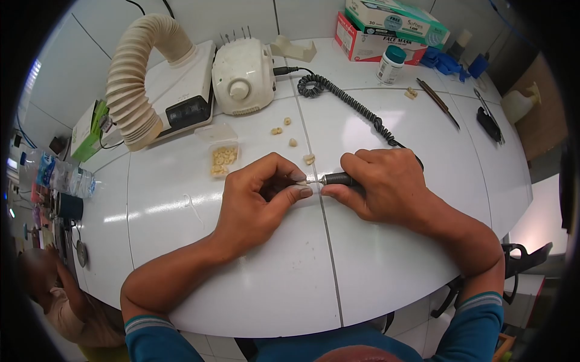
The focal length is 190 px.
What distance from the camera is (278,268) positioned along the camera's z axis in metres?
0.249

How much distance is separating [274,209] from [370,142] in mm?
196

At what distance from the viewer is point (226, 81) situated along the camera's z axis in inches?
9.62

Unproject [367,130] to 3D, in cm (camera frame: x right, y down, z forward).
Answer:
(13.1, -9.7, 28.7)

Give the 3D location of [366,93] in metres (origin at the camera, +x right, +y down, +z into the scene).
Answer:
(0.143, -0.178, 0.298)

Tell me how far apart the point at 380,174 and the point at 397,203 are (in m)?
0.043

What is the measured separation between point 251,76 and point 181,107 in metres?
0.124

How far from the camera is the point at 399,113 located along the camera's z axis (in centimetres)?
28.2

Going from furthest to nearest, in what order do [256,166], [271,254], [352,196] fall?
[271,254] > [352,196] > [256,166]

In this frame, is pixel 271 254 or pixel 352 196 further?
pixel 271 254

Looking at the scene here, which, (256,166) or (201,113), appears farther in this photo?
(201,113)

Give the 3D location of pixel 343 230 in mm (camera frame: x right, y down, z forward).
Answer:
(75, 62, 254)

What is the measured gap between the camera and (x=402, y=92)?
0.293 meters

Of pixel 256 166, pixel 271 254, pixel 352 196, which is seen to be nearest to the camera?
pixel 256 166

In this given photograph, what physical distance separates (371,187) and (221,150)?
0.230 meters

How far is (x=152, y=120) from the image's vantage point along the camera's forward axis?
0.570ft

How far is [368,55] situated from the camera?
0.967 ft

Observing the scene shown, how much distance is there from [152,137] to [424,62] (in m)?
0.593

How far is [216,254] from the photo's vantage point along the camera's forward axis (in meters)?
0.203

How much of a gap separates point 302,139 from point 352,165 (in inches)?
4.06

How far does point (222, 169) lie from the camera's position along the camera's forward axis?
0.279m

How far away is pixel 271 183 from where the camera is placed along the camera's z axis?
26.3 cm

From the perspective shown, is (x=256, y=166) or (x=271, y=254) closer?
(x=256, y=166)
